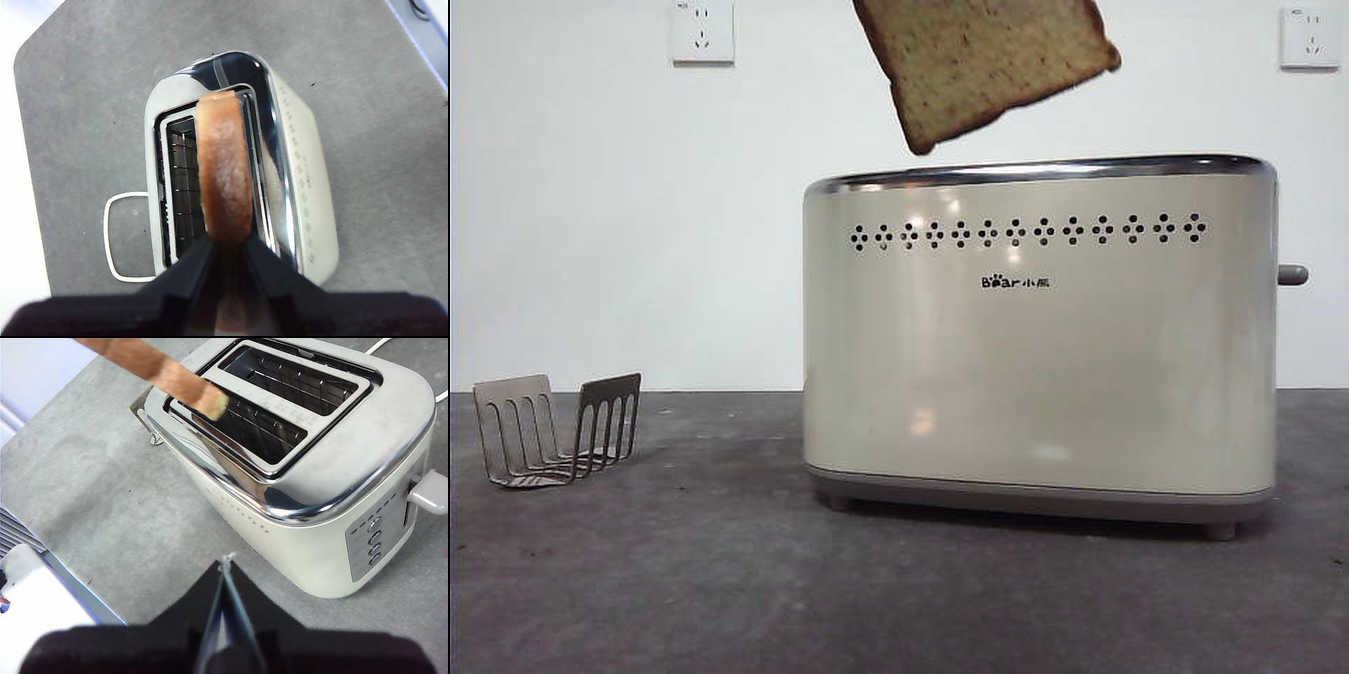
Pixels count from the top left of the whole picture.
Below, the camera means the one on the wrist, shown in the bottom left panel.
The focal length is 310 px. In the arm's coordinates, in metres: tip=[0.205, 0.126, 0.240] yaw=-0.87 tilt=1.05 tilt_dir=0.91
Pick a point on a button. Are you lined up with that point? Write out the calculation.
Button: pixel (429, 492)
Where the gripper would land if it went straight down: (305, 667)
Offset right in the image ~ 0.117 m
Offset up in the image ~ 0.082 m
Image right, in the arm's axes = (cos(yaw), sin(yaw)) = (cos(-0.87), sin(-0.87)) = (0.645, -0.764)
Image up, in the arm's axes = (-sin(yaw), cos(yaw)) = (0.764, 0.645)
Move = offset right * image right + offset up * image up = 0.117 * (0.645, -0.764) + 0.082 * (0.764, 0.645) = (0.138, -0.036) m
Goal = tip + move = (0.205, 0.126) + (0.138, -0.036) = (0.343, 0.090) m
Distance to move = sqrt(0.138**2 + (-0.036)**2) = 0.143 m
Lined up (within 0.02 m)? 0.143 >= 0.02, so no
